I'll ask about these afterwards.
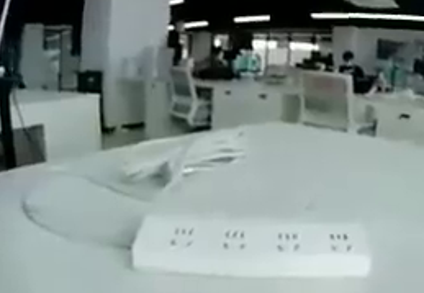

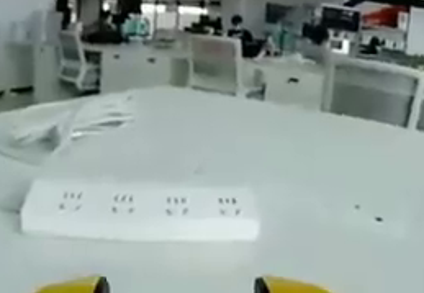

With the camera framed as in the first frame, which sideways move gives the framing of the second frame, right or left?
Right.
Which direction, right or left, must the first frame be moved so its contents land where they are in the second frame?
Left.
